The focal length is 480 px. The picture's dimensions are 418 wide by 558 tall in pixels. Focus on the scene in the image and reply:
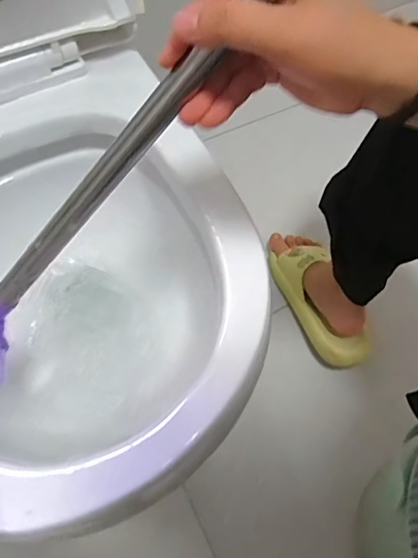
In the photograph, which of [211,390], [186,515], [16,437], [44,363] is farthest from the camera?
[186,515]

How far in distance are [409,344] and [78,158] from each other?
0.522 metres

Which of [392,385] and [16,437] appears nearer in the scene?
[16,437]

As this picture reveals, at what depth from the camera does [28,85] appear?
0.516 meters

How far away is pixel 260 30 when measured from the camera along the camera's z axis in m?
0.204

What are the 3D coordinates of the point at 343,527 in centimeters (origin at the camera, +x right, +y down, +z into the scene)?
(19.3, 33.7, 73.6)

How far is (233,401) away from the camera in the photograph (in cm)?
38.8

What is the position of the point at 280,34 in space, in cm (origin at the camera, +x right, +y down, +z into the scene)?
(3.3, -11.5, 20.4)

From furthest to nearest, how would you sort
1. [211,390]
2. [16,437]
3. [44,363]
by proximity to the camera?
[44,363]
[16,437]
[211,390]

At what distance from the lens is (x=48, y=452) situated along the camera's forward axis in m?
0.513

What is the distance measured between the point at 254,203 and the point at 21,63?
48.5 cm

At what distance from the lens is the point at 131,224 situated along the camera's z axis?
0.642 metres

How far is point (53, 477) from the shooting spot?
1.171 feet

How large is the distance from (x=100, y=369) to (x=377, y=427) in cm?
43.5

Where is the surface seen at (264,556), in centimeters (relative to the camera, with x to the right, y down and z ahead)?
(7.8, 36.0, 71.9)

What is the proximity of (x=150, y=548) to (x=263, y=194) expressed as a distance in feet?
1.804

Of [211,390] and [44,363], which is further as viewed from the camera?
[44,363]

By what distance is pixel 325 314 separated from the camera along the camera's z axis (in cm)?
75.2

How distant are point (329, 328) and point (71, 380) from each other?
0.391 metres

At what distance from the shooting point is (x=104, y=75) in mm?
549

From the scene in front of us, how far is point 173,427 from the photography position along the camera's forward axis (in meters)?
0.379

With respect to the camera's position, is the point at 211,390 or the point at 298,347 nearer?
the point at 211,390

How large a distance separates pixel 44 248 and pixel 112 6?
32.1 cm
